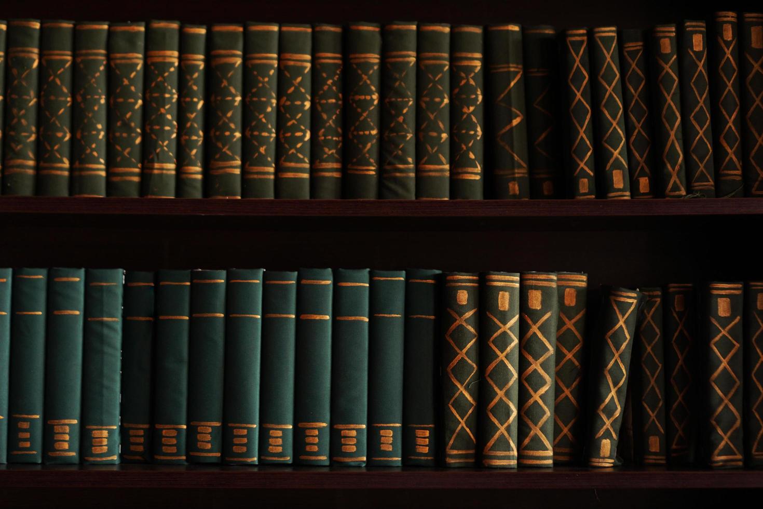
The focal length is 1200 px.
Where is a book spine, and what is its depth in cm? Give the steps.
Pixel: (64, 365)
Endpoints: (59, 463), (67, 268)
Apparent size = √((67 − 59)² + (463 − 268)²) = 195 px
Actual size ≈ 21.3 cm
Depth = focal length × actual size ÷ apparent size = 1200 × 21.3 ÷ 195 = 131.1 cm
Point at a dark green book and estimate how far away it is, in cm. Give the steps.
Pixel: (313, 366)
Endpoints: (311, 464), (315, 268)
Apparent size = √((315 − 311)² + (464 − 268)²) = 196 px
Actual size ≈ 21.5 cm
Depth = focal length × actual size ÷ apparent size = 1200 × 21.5 ÷ 196 = 131.6 cm
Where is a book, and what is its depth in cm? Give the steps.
Pixel: (349, 367)
Endpoints: (349, 465), (351, 270)
Apparent size = √((351 − 349)² + (465 − 270)²) = 195 px
Actual size ≈ 21.5 cm
Depth = focal length × actual size ÷ apparent size = 1200 × 21.5 ÷ 195 = 132.3 cm
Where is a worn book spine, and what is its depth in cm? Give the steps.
Pixel: (243, 366)
Endpoints: (241, 464), (244, 268)
Apparent size = √((244 − 241)² + (464 − 268)²) = 196 px
Actual size ≈ 21.5 cm
Depth = focal length × actual size ÷ apparent size = 1200 × 21.5 ÷ 196 = 131.6 cm
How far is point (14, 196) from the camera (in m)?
1.305
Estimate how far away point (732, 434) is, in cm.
132.0
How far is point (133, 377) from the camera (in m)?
1.325
